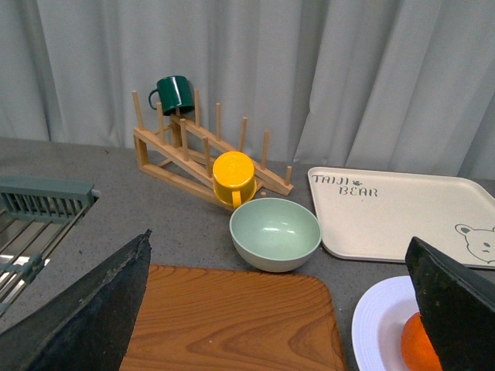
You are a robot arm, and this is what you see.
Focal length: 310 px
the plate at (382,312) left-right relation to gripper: right
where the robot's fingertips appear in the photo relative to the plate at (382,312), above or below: above
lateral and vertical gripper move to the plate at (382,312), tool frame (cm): right 16.0; down 25.9
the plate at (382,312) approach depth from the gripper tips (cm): 17.8
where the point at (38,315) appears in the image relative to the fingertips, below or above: below
